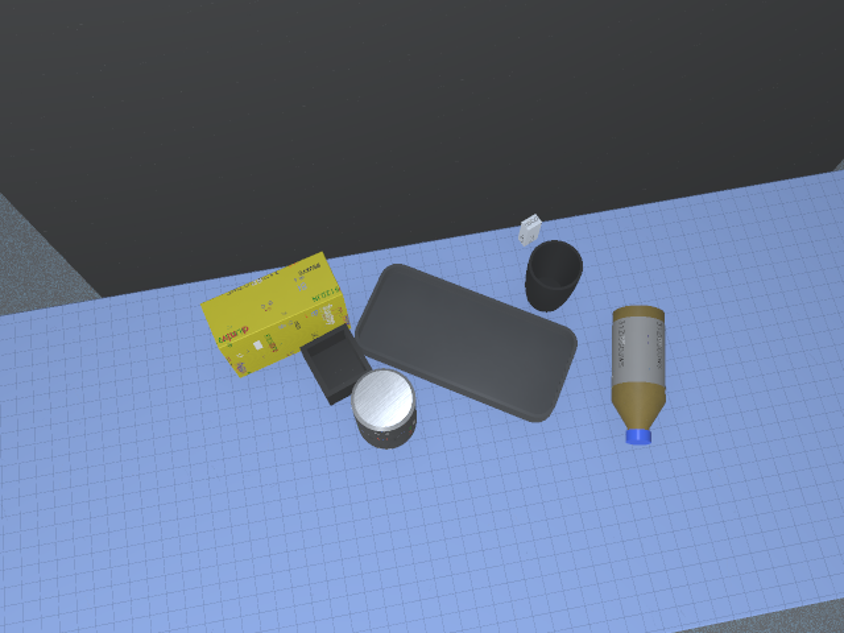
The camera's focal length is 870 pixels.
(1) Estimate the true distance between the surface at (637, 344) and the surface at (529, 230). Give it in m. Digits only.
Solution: 0.20
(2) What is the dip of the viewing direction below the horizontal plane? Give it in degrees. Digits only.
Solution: 70
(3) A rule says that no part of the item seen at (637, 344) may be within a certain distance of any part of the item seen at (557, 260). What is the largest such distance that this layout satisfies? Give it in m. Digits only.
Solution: 0.06
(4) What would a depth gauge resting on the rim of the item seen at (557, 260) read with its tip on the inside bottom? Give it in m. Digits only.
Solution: 0.09
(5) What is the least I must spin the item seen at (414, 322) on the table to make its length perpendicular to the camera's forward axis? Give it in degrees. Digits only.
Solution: 23
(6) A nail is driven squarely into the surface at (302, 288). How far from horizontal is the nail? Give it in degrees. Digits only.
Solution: 90
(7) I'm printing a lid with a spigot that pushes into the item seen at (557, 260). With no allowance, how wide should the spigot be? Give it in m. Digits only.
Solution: 0.06
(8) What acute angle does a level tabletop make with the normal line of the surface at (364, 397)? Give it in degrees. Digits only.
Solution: 90
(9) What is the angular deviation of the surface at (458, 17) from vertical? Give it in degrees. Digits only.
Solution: 0
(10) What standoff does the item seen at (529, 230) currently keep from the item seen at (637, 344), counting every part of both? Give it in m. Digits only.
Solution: 0.15
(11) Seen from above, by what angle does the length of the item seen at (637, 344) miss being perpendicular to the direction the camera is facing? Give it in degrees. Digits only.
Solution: 85
